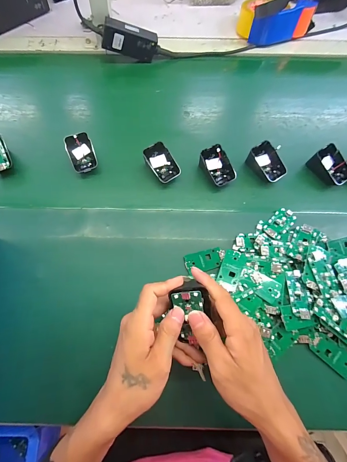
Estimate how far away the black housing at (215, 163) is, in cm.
42.6
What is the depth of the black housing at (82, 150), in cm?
43.3
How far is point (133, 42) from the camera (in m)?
0.505
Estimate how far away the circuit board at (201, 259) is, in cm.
37.2
